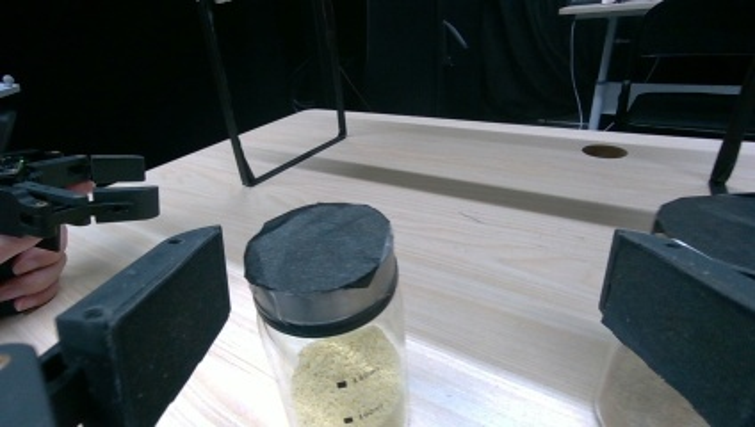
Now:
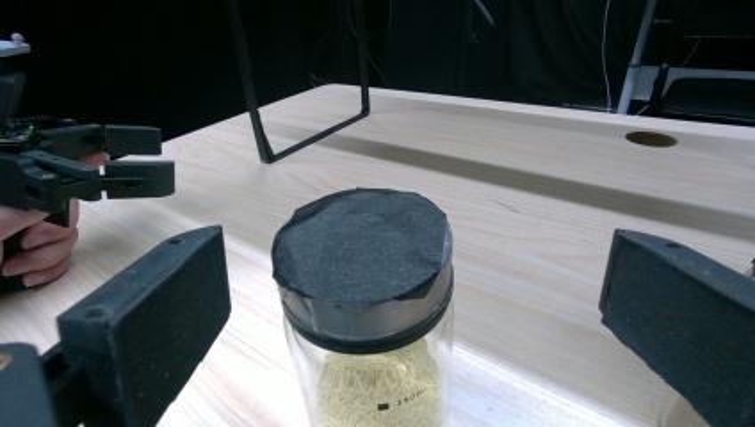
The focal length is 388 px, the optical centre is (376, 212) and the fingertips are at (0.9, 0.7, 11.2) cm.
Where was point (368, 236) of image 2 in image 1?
[323, 240]
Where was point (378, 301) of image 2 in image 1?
[328, 290]
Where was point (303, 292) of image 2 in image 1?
[268, 286]
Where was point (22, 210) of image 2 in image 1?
[15, 237]
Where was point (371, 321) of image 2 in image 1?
[324, 307]
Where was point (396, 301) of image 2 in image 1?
[343, 290]
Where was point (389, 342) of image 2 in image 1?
[341, 325]
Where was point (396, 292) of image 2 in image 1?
[343, 283]
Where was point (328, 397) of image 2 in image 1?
[294, 379]
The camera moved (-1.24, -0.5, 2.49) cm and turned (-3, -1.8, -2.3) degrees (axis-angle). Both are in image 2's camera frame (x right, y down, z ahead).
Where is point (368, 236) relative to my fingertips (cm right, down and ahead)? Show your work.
Same point in image 1: (323, 240)
Lens distortion: small
Without the rotation = (323, 240) rotated by (3, 1.8, 2.3) degrees = (335, 218)
Shift in x = 335 - 368 = -33 px
Pixels from centre = 335 - 376 = -41 px
Depth = (focal length × move right - pixels from centre × move ahead) / shift = (388 × (-1.24) - (-41) × 2.49) / (-33) = (-481.12 - (-102.09)) / (-33) = -379.03 / (-33) = 11.5 cm
Right of the camera = (x - centre x) × depth / focal length = (368 - 376) × 11.5 / 388 = -0.2 cm
Down from the camera = (y - centre y) × depth / focal length = (236 - 212) × 11.5 / 388 = 0.7 cm
Offset = (right, down, depth) - fingertips = (-0.2, 0.7, 11.5) - (0.9, 0.7, 11.2) = (-1.1, 0.0, 0.3) cm
Between the fingers? yes
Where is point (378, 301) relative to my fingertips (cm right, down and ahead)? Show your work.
Same point in image 1: (328, 290)
Lens distortion: small
Without the rotation = (328, 290) rotated by (3, 1.8, 2.3) degrees = (338, 267)
Shift in x = 338 - 378 = -40 px
Pixels from centre = 338 - 376 = -38 px
Depth = (focal length × move right - pixels from centre × move ahead) / shift = (388 × (-1.24) - (-38) × 2.49) / (-40) = (-481.12 - (-94.62)) / (-40) = -386.5 / (-40) = 9.7 cm
Right of the camera = (x - centre x) × depth / focal length = (378 - 376) × 9.7 / 388 = 0.0 cm
Down from the camera = (y - centre y) × depth / focal length = (301 - 212) × 9.7 / 388 = 2.2 cm
Offset = (right, down, depth) - fingertips = (0.0, 2.2, 9.7) - (0.9, 0.7, 11.2) = (-0.9, 1.5, -1.5) cm
Between the fingers? yes
